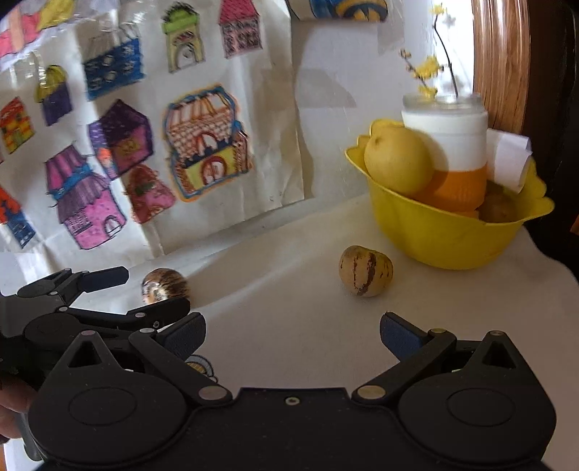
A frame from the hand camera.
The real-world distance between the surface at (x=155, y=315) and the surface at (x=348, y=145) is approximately 27.6 cm.
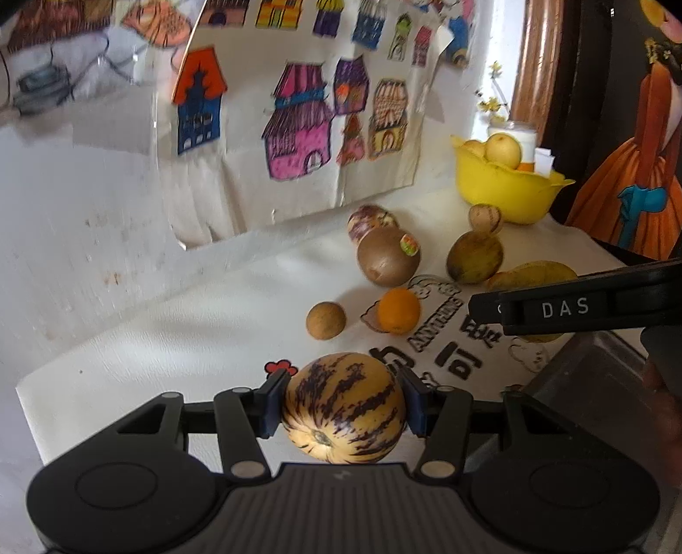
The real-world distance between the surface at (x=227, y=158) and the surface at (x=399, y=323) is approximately 18.8 cm.
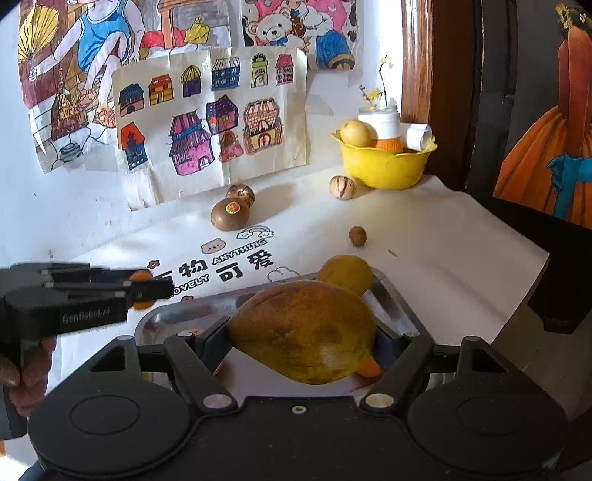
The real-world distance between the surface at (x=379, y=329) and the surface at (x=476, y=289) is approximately 28.5 cm.
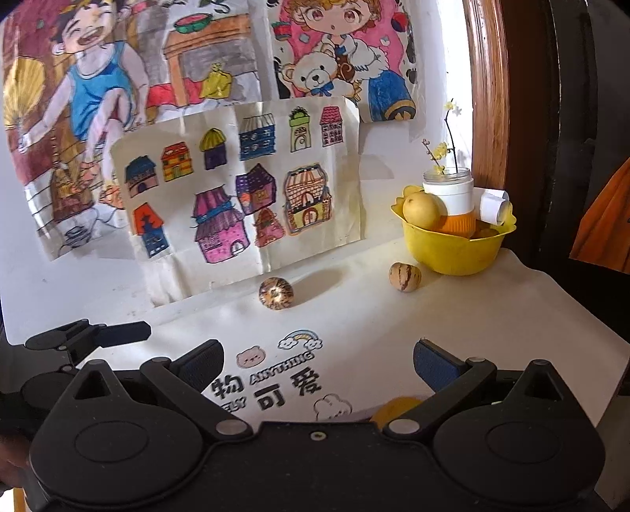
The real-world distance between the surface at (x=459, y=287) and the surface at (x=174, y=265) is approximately 44.1 cm.
